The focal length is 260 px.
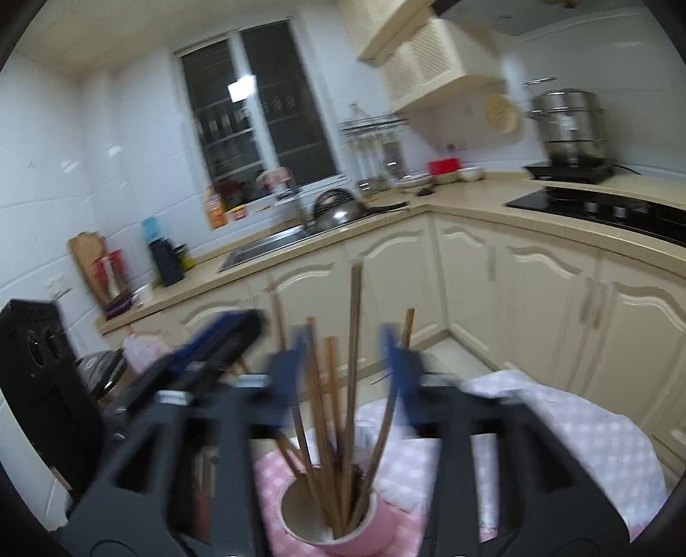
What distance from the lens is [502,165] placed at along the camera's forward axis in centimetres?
122.5

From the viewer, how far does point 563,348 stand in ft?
1.927

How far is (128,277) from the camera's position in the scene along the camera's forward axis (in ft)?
3.577

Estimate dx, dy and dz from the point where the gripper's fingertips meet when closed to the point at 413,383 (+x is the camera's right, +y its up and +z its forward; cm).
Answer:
(2.1, -0.2, -5.1)

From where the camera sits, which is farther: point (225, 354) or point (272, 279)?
point (272, 279)

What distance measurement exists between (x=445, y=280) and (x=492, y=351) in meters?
0.417

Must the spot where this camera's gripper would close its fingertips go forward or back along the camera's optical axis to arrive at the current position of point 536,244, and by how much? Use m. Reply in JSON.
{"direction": "forward", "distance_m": 0.495}

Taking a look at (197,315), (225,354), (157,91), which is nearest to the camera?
(225,354)

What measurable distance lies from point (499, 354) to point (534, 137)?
1031 mm

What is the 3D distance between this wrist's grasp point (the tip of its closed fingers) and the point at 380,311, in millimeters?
1121

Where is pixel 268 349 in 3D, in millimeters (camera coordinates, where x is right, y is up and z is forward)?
(-347, -388, 1115)

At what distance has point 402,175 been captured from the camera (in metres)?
1.652

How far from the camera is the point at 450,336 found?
138.9 centimetres

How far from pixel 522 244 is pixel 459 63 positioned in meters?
0.814

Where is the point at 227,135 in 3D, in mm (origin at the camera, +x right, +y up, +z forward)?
(-744, 806, 1408)

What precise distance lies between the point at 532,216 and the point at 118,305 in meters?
1.713

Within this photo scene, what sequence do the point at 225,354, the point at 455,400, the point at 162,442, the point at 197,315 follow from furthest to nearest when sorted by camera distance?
the point at 197,315 → the point at 225,354 → the point at 455,400 → the point at 162,442

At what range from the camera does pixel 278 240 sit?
133.6 centimetres

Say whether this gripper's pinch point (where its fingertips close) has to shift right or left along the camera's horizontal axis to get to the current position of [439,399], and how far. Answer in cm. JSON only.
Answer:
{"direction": "right", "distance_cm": 2.8}

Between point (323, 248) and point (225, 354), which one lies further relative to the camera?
point (323, 248)

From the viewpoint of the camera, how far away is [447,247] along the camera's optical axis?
111.4 centimetres

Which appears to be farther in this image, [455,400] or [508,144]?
[508,144]

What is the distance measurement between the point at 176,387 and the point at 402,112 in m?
1.868

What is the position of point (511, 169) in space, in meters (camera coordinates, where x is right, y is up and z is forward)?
(0.904, 0.515, 1.169)

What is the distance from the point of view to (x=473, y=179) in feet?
4.567

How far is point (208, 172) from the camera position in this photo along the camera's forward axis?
56.48 inches

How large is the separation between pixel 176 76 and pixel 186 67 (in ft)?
0.390
